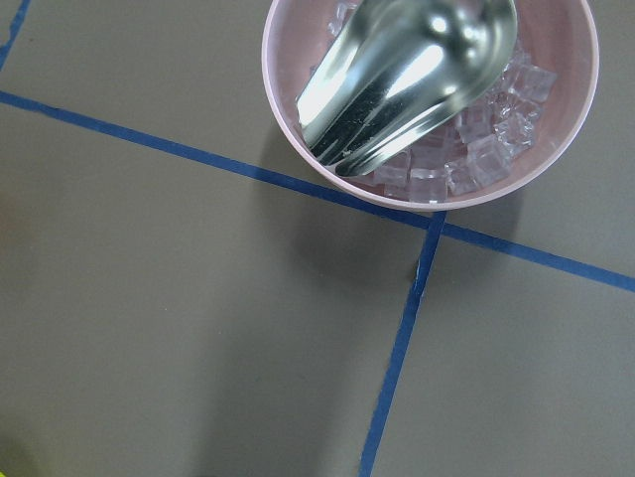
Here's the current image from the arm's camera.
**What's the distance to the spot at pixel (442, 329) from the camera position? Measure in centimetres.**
34.3

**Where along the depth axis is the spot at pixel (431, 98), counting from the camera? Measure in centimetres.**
29.2

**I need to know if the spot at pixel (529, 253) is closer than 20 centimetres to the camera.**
no

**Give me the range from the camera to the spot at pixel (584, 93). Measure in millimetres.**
272

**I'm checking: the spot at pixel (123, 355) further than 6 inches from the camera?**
yes

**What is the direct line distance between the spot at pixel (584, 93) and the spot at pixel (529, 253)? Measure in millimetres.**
124

